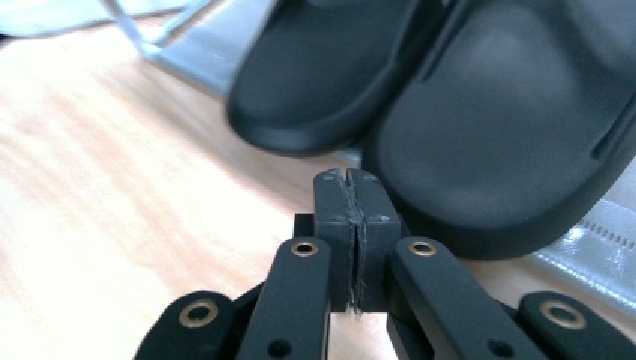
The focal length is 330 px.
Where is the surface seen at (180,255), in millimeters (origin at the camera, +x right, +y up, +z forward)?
(-70, -39, 168)

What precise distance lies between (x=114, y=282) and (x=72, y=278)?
26 mm

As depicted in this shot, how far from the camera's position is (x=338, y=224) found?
0.078 m

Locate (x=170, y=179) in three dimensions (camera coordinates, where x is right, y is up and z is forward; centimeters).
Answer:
(-8.8, 0.0, 19.5)

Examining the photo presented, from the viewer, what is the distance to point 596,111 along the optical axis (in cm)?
12.9

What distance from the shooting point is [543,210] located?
115mm

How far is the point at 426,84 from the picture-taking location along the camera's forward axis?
0.506 feet

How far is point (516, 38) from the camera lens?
0.162 m

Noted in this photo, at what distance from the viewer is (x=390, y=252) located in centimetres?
7.8

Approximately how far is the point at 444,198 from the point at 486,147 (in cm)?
3.0

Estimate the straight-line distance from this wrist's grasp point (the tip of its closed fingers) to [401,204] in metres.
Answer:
0.028

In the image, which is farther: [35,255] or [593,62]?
[35,255]

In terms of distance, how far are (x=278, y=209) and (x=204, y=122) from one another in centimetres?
8.7

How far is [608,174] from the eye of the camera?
0.402 feet

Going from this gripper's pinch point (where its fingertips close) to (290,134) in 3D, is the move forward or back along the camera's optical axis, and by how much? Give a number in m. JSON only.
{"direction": "forward", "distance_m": 0.041}

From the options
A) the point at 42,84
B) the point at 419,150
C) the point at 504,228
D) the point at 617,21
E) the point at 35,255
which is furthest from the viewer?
the point at 42,84

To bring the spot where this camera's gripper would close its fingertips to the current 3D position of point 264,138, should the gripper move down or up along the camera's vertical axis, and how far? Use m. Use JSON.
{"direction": "up", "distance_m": 0.026}

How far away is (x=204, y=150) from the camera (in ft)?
0.664

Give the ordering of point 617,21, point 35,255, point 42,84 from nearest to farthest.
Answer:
point 617,21 < point 35,255 < point 42,84

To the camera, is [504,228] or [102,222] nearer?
[504,228]

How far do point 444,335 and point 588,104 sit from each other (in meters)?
0.135

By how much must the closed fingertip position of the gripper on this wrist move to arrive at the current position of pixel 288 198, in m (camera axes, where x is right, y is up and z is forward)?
(-0.024, -0.004, 0.063)

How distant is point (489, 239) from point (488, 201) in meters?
0.014

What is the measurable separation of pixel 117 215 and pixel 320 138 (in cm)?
12.8

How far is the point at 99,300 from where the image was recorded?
0.161 metres

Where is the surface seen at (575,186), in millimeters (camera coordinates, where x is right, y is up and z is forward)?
(94, -3, 118)
